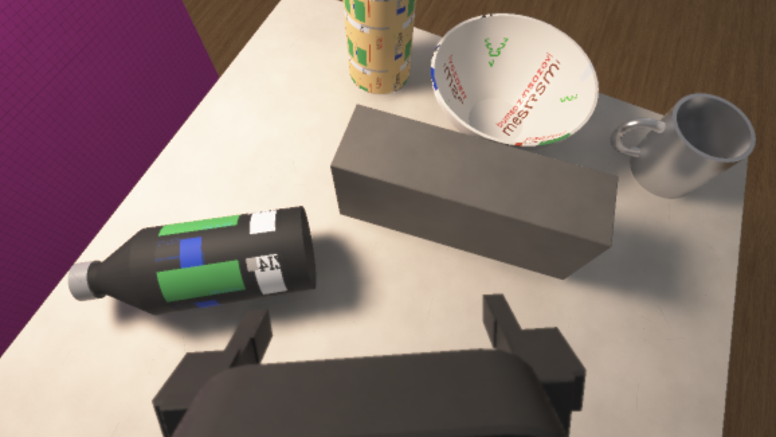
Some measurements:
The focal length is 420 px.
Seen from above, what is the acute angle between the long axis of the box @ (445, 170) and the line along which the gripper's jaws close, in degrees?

20

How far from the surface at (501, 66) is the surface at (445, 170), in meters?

0.19

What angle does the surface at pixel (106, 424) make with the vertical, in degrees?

90

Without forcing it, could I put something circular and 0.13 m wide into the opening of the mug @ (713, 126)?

nope

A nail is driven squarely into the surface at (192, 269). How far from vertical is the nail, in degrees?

27

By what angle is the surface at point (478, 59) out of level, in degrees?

54

